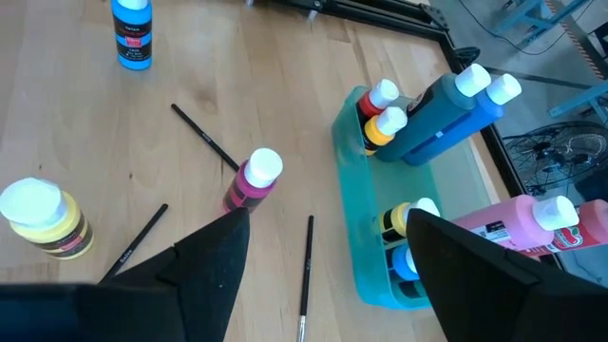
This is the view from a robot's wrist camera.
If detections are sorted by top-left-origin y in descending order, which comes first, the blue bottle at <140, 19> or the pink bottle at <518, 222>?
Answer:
the pink bottle
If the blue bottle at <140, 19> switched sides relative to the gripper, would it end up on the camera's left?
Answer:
no
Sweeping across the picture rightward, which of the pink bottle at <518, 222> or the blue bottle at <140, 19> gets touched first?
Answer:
the blue bottle
